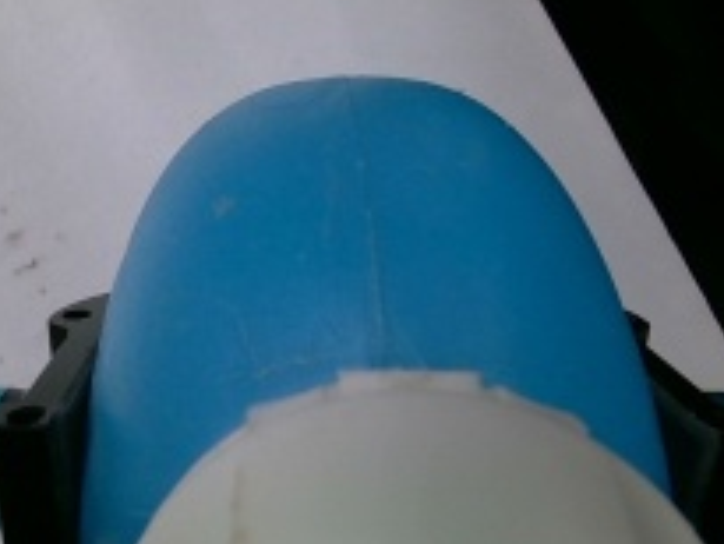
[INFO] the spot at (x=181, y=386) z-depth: 7.5 cm
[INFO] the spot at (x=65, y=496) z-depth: 7.8 cm
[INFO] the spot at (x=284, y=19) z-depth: 25.2 cm
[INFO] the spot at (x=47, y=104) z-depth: 24.2 cm
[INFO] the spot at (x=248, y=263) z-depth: 8.0 cm
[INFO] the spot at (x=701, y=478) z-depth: 8.8 cm
